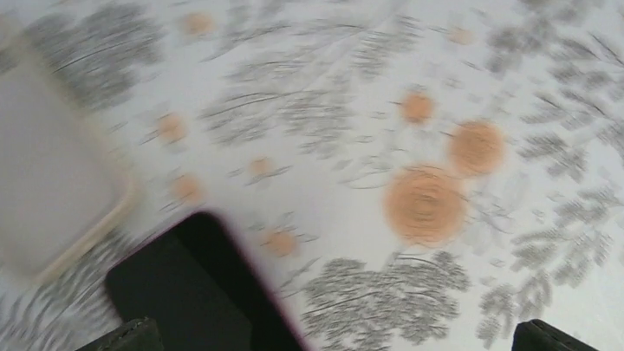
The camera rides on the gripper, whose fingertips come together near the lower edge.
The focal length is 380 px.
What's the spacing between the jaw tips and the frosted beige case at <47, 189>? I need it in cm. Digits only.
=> 19.2
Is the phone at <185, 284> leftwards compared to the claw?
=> Yes.
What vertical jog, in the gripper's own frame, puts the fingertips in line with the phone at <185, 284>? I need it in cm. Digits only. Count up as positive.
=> -4.5
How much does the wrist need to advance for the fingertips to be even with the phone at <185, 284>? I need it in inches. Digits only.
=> 3.2
